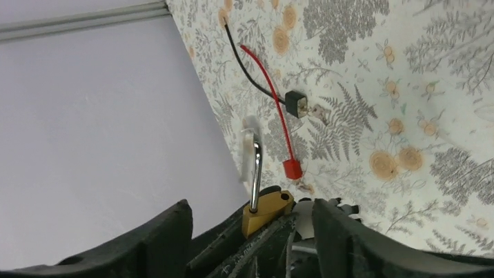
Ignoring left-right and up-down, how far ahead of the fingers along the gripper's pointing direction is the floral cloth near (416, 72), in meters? Close to 0.176m.
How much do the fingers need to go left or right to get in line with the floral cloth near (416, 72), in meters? From here, 0.159m to the right.
